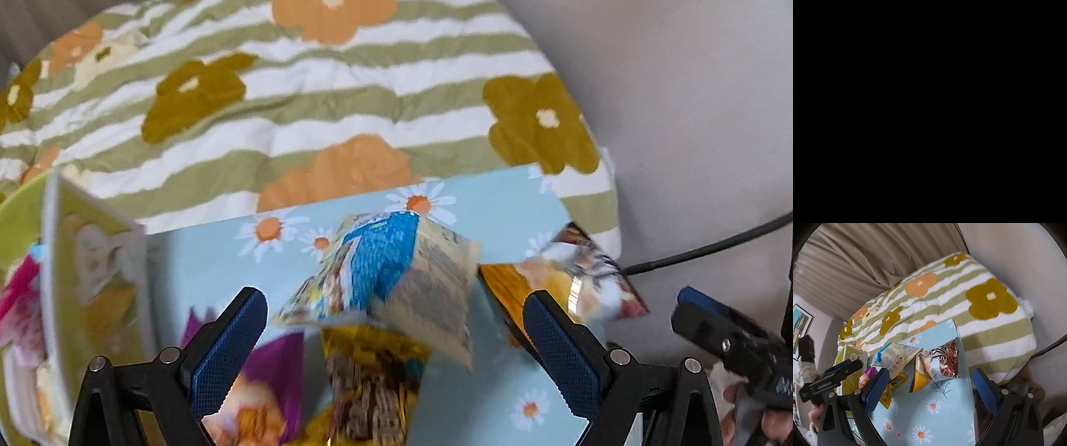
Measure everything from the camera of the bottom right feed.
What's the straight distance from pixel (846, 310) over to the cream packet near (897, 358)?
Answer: 147.2 centimeters
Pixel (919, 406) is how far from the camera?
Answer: 21.4 centimeters
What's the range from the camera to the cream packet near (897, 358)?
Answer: 23.5 centimeters
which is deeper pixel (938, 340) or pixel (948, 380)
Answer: pixel (938, 340)
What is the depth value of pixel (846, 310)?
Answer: 109.7 centimeters
